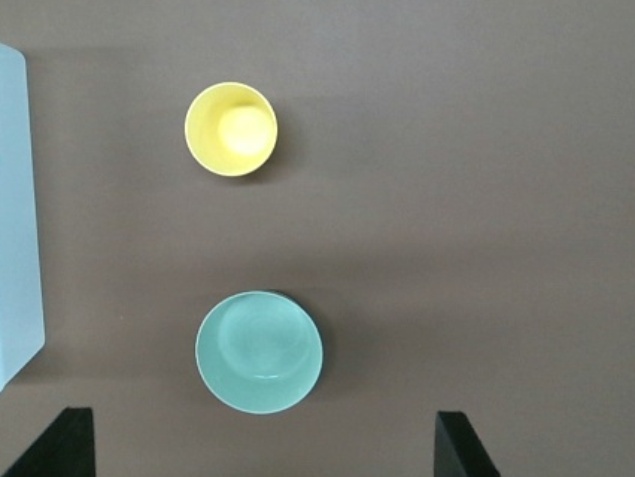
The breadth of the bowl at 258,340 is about 12.4 cm.
